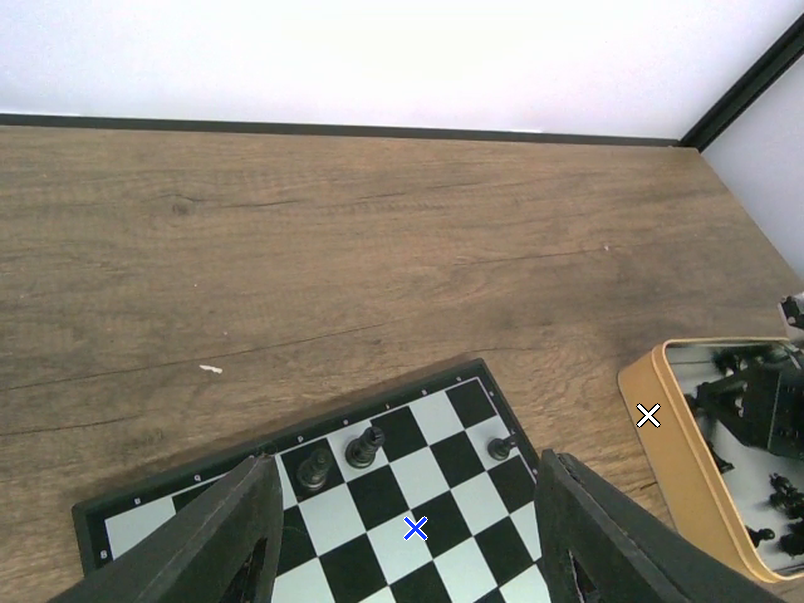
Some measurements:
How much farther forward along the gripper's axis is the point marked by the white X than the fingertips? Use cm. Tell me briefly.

About 26.3 centimeters, forward only.

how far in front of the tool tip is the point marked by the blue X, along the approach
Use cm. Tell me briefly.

14.8 centimeters ahead.

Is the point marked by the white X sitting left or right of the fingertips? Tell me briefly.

Right for the point marked by the white X.

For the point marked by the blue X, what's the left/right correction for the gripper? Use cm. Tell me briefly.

Estimate: 0.4 centimeters to the right.

